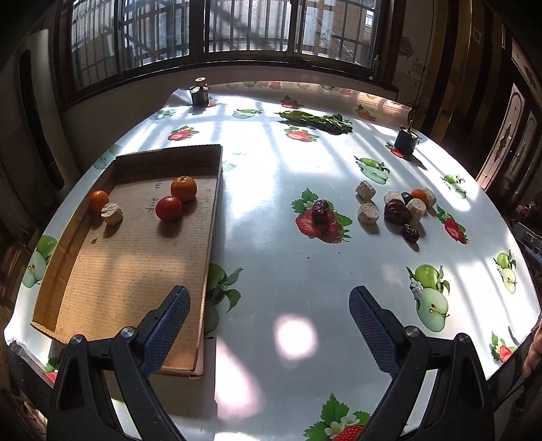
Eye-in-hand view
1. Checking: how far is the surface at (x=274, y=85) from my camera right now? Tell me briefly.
In this image, the depth of the surface at (x=274, y=85) is roughly 58.4 cm.
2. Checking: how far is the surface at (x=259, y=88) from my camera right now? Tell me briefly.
In this image, the depth of the surface at (x=259, y=88) is roughly 59.0 cm.
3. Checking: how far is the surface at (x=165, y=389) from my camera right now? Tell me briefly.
In this image, the depth of the surface at (x=165, y=389) is roughly 11.5 cm.
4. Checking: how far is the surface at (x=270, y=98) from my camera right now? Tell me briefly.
In this image, the depth of the surface at (x=270, y=98) is roughly 59.9 cm.
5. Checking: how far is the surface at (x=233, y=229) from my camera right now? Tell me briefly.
In this image, the depth of the surface at (x=233, y=229) is roughly 23.2 cm.
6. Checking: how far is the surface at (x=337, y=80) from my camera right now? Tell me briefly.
In this image, the depth of the surface at (x=337, y=80) is roughly 101.8 cm.
